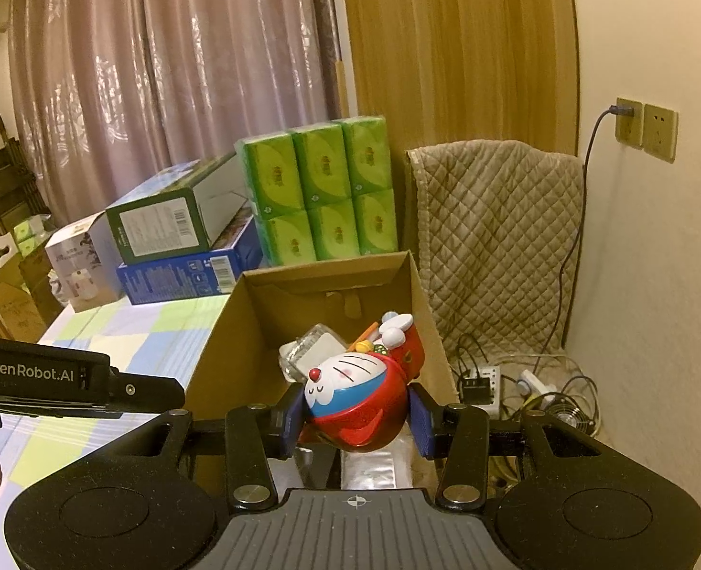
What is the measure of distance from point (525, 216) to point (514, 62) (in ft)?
1.12

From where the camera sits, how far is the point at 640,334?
0.53 metres

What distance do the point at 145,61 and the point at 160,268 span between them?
125.7cm

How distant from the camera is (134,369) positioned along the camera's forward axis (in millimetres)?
499

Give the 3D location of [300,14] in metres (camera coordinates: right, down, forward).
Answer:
(-0.205, -1.105, 1.144)

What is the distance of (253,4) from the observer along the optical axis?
1130 millimetres

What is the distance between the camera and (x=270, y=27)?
118.8 centimetres

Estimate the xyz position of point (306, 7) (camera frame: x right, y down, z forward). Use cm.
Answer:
(-17.9, -112.4, 112.5)

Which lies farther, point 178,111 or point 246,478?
point 178,111

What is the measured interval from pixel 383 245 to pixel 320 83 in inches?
38.70

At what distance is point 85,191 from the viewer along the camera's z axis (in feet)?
4.90

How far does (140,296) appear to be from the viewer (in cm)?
65.4

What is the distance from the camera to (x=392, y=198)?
0.65m

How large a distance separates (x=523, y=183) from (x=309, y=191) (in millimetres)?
444

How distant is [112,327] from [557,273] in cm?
98.5

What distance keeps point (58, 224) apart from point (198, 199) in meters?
1.76

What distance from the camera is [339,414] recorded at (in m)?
0.12

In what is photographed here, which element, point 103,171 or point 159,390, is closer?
point 159,390

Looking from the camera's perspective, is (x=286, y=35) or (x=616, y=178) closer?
(x=616, y=178)

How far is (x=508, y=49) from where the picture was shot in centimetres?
57.5

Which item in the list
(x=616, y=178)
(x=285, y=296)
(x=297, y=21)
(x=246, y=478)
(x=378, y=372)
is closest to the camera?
(x=246, y=478)

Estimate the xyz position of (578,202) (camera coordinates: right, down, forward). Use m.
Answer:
(0.515, -0.196, 0.682)

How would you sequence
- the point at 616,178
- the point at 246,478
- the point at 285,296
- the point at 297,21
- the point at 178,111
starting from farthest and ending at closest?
the point at 178,111 → the point at 297,21 → the point at 616,178 → the point at 285,296 → the point at 246,478
